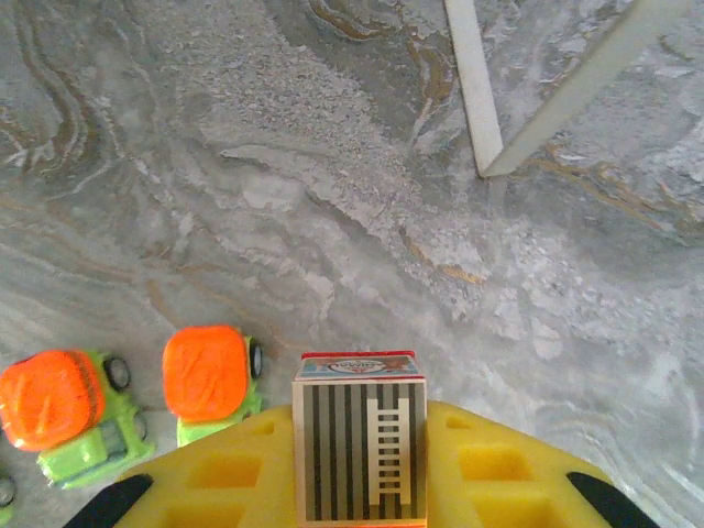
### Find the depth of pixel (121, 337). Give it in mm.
Close to 171 millimeters.

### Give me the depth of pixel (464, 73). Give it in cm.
Its depth is about 17.9 centimeters.

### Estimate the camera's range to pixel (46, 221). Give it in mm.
176 millimeters or so.

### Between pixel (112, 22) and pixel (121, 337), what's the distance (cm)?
Estimated: 13.6 centimeters.

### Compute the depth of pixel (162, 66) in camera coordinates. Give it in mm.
It's roughly 183 millimeters from the lens.

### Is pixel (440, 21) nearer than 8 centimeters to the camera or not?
no

